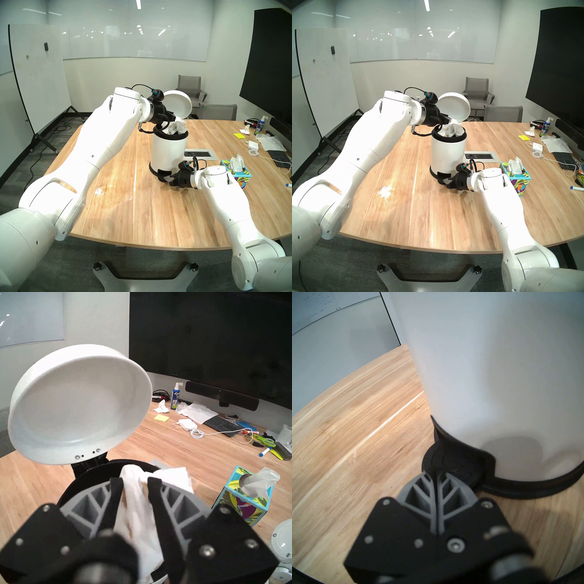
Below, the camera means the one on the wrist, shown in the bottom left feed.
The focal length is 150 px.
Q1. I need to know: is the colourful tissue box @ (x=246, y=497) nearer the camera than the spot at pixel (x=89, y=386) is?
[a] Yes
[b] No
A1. [b]

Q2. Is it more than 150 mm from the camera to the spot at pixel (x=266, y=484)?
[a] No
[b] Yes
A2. [b]

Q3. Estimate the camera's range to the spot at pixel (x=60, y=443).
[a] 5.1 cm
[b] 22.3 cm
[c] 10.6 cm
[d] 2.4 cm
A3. [b]

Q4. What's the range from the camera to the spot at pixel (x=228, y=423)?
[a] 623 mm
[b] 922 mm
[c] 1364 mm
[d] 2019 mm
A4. [b]

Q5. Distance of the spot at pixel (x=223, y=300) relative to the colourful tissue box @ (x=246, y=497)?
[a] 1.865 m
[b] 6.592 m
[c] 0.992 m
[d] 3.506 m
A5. [c]

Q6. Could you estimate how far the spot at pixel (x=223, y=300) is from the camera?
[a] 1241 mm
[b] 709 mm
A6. [b]

